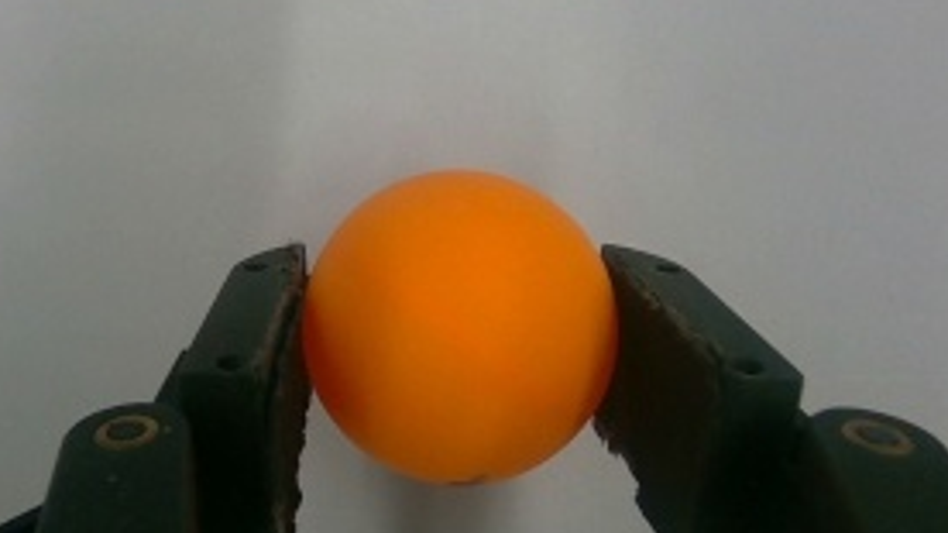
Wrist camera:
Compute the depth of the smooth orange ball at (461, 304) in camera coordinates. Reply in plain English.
It's about 7.5 centimeters away.

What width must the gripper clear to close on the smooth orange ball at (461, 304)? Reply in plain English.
3.5 centimeters

